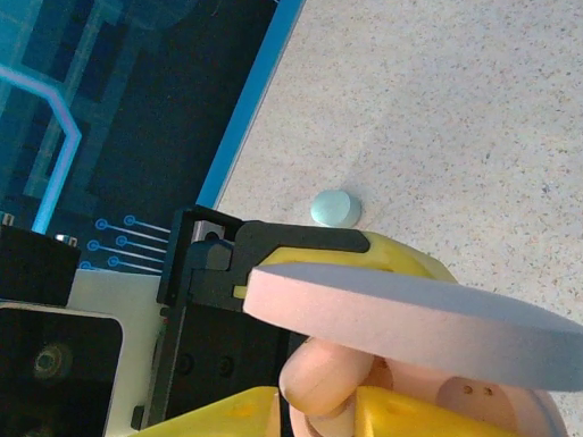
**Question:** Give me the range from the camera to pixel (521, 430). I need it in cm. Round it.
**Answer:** Around 7 cm.

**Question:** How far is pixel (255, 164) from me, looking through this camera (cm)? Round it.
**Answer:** Around 67 cm.

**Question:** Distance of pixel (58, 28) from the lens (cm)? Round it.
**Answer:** The camera is 61 cm from pixel (58, 28).

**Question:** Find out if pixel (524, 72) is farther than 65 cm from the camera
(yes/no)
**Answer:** no

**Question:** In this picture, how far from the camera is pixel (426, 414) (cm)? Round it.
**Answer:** Roughly 7 cm from the viewpoint.

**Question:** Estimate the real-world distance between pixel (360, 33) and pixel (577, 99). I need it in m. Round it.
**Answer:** Around 0.30 m.

